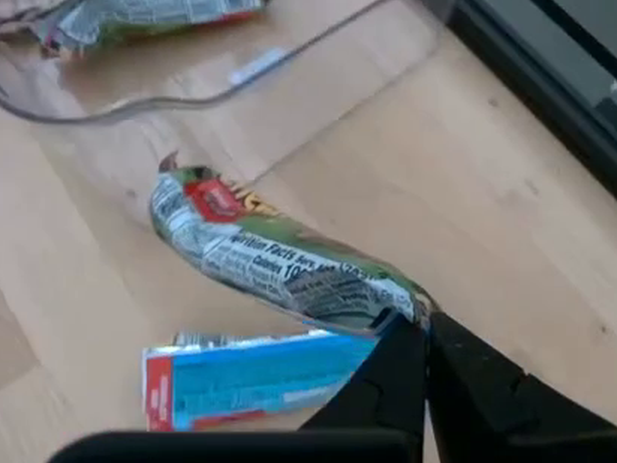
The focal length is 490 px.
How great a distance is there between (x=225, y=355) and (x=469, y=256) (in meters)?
0.13

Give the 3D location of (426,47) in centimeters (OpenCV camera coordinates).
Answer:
(7.8, -12.1, 31.5)

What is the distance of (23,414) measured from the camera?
23.0 centimetres

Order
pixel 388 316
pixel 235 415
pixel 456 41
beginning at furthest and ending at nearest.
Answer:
pixel 456 41 > pixel 235 415 > pixel 388 316

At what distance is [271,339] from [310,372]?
0.076 ft

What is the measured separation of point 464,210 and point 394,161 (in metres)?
0.05

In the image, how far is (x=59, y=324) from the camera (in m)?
0.25

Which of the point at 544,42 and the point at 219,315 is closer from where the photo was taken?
the point at 219,315

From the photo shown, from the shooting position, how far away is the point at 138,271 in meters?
0.26

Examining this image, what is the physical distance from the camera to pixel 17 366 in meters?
0.24

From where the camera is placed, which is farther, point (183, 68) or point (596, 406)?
point (183, 68)

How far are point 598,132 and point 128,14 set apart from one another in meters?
0.28

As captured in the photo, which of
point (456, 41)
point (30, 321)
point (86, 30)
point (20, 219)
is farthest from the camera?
point (456, 41)

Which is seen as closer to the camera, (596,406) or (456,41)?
(596,406)

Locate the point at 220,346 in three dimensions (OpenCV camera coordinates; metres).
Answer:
(-0.038, 0.052, 0.223)

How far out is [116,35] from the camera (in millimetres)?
307

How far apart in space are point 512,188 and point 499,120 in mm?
48

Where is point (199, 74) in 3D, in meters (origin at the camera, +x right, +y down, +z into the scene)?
(-0.064, -0.094, 0.309)

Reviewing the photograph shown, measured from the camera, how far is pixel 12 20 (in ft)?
1.04

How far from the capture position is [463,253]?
25.5 cm

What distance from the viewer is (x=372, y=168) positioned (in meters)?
0.28

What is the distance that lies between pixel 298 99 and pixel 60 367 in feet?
0.62

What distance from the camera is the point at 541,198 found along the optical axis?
269mm
